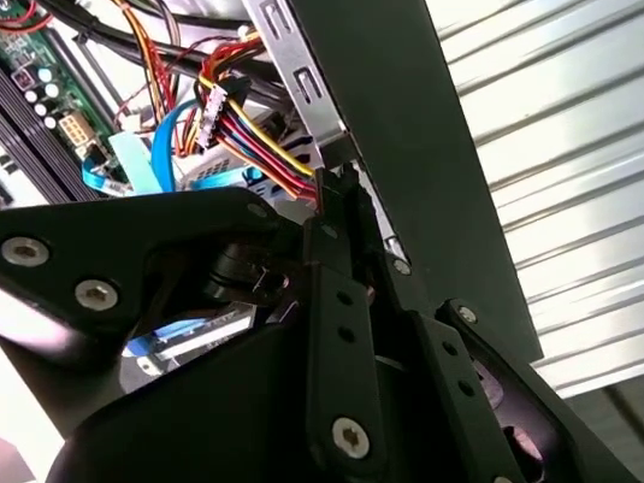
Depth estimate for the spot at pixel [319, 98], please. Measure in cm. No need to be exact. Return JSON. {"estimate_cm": 15}
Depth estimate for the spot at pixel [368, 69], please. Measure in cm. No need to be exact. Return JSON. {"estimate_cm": 15}
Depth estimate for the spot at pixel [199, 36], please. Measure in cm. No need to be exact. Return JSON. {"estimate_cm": 29}
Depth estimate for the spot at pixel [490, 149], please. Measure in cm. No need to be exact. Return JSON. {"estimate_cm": 35}
